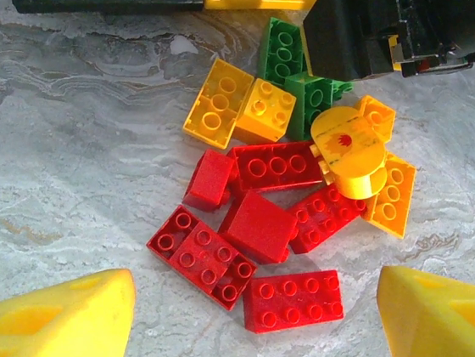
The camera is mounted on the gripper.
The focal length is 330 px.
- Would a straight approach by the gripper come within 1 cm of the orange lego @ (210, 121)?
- No
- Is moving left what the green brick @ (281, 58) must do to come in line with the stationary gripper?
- Yes
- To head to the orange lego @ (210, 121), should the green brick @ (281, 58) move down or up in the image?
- Down
